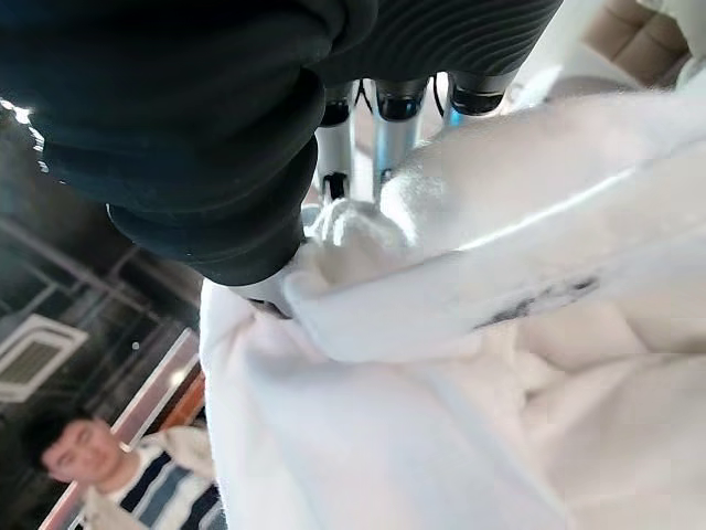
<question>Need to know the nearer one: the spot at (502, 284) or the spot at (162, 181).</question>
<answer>The spot at (162, 181).</answer>
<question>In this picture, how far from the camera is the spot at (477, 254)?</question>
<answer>3.7 inches.</answer>
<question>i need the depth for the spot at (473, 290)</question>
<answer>3.8 inches.</answer>
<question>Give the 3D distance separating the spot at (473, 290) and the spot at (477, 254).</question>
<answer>0.4 inches.</answer>
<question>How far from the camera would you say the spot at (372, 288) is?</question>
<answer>3.8 inches.</answer>
